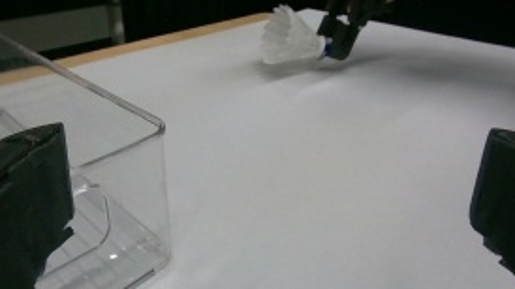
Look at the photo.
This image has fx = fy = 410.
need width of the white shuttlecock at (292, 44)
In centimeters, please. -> 5.7
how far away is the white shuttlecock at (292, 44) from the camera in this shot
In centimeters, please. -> 44.0
